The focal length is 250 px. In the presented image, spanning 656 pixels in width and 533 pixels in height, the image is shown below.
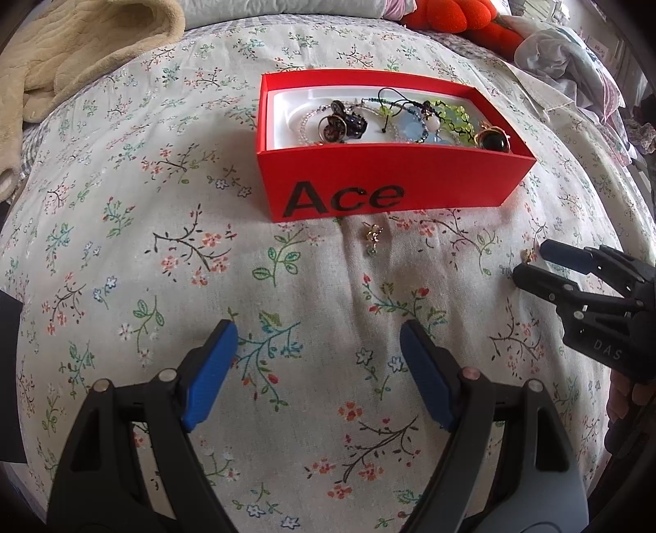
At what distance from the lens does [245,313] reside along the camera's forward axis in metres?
0.12

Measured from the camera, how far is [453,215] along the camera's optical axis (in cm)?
15.0

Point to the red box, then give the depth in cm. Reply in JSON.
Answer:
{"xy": [390, 181], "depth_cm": 12.8}

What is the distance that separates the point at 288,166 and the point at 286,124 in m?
0.05

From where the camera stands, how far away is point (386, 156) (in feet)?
0.36

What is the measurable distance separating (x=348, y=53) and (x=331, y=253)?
332 mm

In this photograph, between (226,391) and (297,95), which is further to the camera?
(297,95)

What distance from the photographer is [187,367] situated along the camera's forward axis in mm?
75

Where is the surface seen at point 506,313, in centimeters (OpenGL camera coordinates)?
(11.9, -3.4, -12.2)

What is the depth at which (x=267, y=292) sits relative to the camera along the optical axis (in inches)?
5.13

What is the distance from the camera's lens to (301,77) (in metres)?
0.14

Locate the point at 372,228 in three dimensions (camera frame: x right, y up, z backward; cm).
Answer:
(3.3, 1.8, -14.9)

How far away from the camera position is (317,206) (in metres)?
0.14

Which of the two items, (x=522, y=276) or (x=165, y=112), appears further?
(x=165, y=112)

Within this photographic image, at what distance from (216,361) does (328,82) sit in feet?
0.60

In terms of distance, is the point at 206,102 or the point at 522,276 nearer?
the point at 522,276

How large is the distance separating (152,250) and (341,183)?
0.390 ft

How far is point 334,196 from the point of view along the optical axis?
13.5 centimetres
